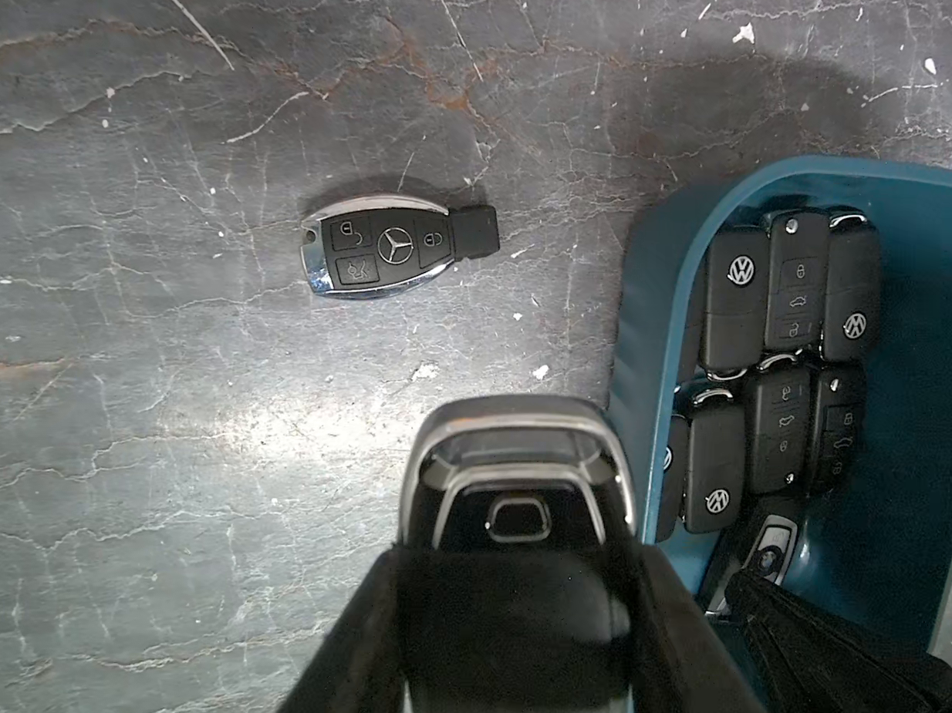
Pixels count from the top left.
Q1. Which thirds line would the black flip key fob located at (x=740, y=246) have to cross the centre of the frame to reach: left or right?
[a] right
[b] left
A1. b

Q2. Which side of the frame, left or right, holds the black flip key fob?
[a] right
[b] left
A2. a

